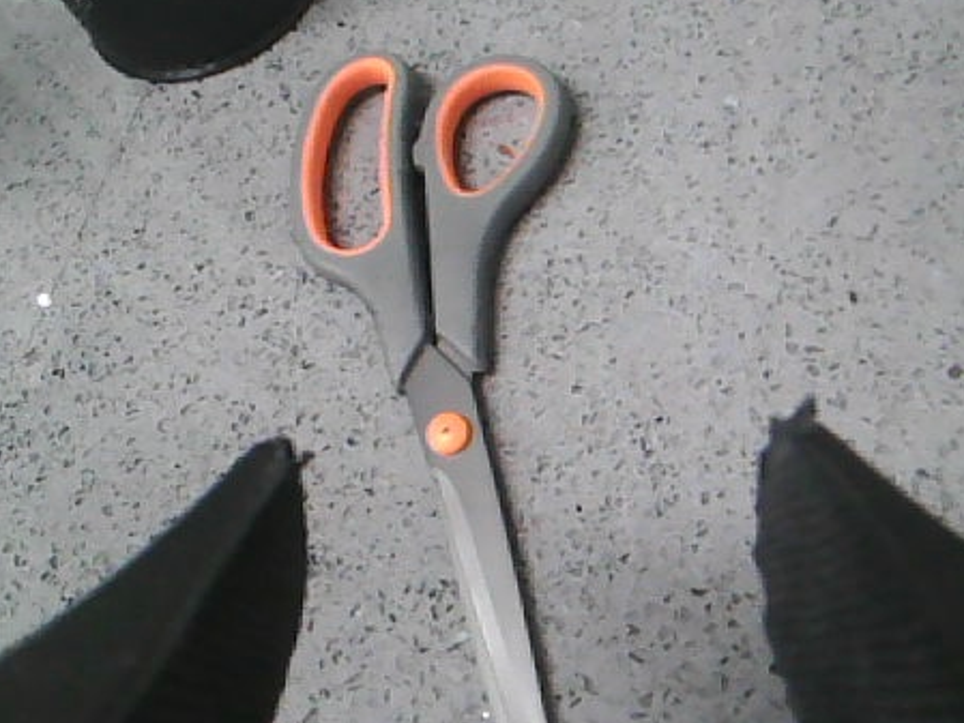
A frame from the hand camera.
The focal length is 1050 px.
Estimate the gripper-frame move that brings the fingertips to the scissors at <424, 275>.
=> 1.1 in left; 1.4 in down; 5.7 in forward
